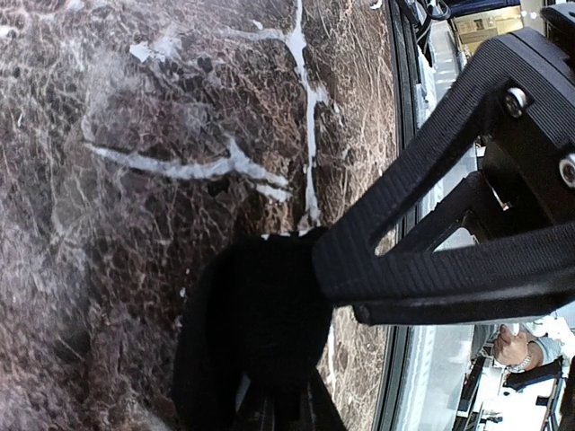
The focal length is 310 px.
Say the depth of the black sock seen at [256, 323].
about 7.9 cm
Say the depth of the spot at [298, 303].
about 8.2 cm
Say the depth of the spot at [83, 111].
about 6.1 cm
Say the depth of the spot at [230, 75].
about 9.6 cm
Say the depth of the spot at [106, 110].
about 6.6 cm
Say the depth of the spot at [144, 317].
about 7.2 cm
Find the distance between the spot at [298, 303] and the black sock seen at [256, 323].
about 1.3 cm
